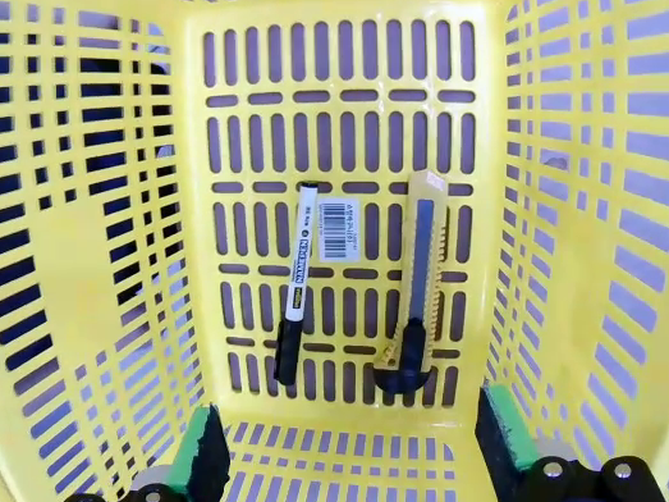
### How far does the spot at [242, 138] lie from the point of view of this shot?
Its depth is about 28.3 centimeters.

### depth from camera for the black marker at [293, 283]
I'd estimate 29.0 centimeters.

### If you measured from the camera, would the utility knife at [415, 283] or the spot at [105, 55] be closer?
The spot at [105, 55] is closer.

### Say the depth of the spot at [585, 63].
About 15.1 centimeters from the camera.

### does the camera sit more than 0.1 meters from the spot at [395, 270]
Yes

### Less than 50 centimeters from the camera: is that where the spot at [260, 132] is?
Yes

